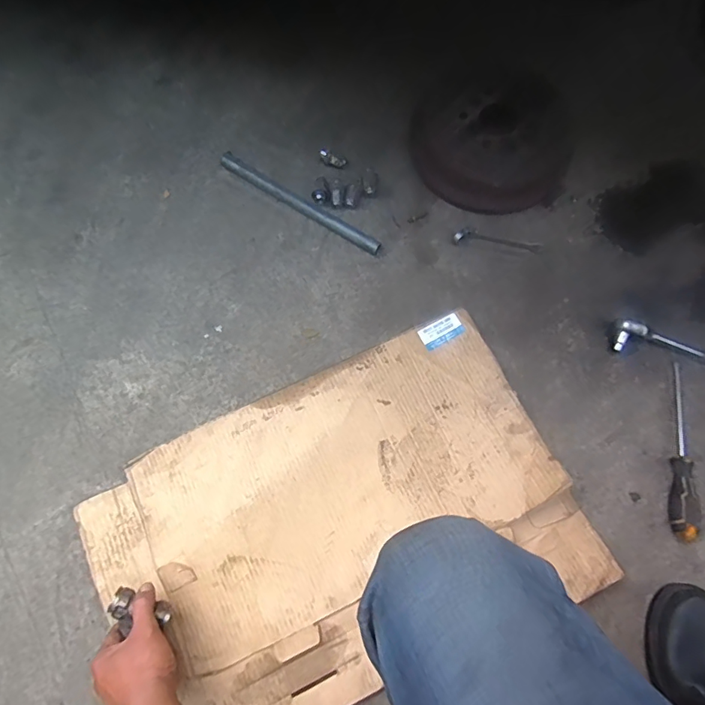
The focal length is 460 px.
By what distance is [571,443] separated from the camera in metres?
0.663

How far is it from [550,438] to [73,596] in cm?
69.1

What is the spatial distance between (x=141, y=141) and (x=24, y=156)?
0.685 ft

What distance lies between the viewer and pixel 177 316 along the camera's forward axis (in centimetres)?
72.5

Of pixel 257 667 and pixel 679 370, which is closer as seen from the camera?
pixel 257 667

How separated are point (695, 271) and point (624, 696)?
0.710 metres

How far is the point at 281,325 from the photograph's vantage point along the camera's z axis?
0.722 m

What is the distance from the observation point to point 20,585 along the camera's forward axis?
62.2 centimetres

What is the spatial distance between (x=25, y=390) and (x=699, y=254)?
109.9 cm

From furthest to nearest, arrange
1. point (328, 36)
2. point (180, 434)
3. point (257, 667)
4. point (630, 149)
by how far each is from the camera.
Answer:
point (328, 36) > point (630, 149) > point (180, 434) > point (257, 667)

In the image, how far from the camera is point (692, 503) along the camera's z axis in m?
0.621

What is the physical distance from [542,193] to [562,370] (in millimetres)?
312

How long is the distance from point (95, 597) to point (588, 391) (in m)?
0.750

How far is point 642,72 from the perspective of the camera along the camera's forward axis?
805mm

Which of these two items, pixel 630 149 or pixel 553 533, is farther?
pixel 630 149

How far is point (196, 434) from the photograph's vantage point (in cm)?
65.8

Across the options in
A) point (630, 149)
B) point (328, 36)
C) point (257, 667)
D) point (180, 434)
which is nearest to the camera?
point (257, 667)

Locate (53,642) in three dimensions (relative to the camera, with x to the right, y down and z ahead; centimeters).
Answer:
(-39.2, 38.1, 60.1)

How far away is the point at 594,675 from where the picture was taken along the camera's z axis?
0.287 metres

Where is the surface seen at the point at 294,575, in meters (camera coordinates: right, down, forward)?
(-0.077, 0.296, 0.607)

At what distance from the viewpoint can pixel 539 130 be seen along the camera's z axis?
783 millimetres

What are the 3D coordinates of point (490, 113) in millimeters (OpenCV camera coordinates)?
(229, -398, 762)

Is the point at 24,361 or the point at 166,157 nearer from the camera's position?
the point at 24,361
